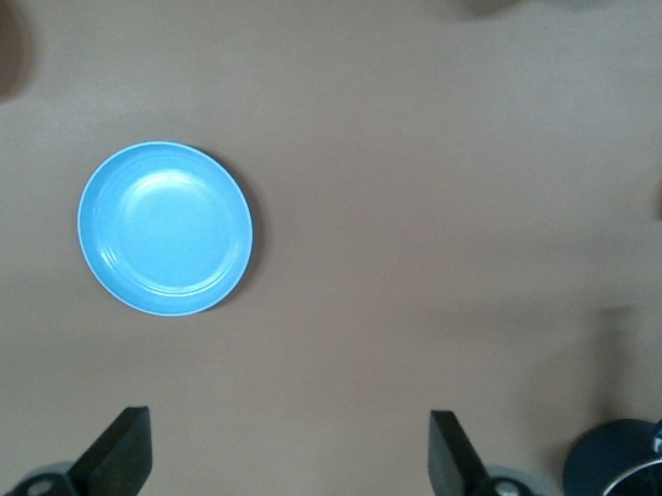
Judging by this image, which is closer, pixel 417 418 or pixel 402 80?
pixel 402 80

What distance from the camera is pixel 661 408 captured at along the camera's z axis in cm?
58.8

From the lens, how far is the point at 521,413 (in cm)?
59.3

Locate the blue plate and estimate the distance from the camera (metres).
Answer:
(166, 229), 0.549 metres

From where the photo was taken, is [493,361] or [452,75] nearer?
[452,75]

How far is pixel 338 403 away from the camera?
595 mm

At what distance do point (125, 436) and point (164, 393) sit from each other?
20.03 inches

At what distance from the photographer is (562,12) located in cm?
49.9

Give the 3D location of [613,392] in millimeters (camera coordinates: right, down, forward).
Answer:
(349, 179, 585)

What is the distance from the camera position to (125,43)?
51.3cm

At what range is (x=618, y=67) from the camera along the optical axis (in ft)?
1.67

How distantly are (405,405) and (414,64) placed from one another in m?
0.41

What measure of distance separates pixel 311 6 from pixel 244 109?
0.13 meters

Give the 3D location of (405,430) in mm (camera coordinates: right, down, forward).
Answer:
(94, 232, 600)

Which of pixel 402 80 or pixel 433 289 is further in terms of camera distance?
pixel 433 289

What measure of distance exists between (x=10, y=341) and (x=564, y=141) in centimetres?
70.5

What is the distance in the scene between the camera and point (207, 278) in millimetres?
556

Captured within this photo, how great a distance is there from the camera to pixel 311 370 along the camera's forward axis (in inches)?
23.09
